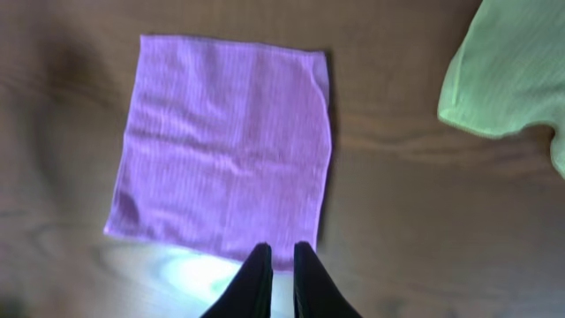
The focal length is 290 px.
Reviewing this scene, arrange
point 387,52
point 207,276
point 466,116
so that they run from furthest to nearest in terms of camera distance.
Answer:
point 207,276 > point 387,52 > point 466,116

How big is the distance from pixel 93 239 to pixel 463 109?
1.776ft

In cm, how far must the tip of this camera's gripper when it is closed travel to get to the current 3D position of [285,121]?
29.6

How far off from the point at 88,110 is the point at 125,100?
0.206 feet

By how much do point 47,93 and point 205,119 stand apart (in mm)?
260

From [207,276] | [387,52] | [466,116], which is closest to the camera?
[466,116]

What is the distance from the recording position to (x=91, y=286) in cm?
42.9

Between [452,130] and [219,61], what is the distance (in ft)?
1.050

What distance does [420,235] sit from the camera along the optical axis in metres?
0.366

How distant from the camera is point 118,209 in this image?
1.377 ft

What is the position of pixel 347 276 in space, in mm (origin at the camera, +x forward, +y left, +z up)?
(379, -90, -157)

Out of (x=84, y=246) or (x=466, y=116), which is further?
(x=84, y=246)

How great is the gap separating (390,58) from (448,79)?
7.4cm

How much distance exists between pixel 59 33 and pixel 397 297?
61.6 cm

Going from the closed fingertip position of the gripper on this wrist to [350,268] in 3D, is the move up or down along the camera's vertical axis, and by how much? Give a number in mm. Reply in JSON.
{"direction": "down", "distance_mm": 113}

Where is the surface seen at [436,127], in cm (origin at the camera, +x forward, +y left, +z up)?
(36.2, -19.9, 3.8)

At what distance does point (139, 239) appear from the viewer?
1.369 ft

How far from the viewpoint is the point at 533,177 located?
34.7cm

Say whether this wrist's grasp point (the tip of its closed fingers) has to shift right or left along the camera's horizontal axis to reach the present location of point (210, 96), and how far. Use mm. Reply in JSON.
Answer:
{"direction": "left", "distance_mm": 96}

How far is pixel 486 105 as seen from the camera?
329 mm

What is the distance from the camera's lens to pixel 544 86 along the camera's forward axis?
0.304 m

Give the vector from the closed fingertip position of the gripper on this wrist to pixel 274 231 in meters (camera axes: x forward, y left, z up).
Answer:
(0.286, 0.008, -0.064)

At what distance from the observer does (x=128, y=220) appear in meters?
0.418

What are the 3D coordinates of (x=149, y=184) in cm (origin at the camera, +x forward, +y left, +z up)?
(41.0, 18.7, -3.8)

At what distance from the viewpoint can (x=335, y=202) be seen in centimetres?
38.0

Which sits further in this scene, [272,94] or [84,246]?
[84,246]

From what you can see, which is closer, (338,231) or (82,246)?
(338,231)
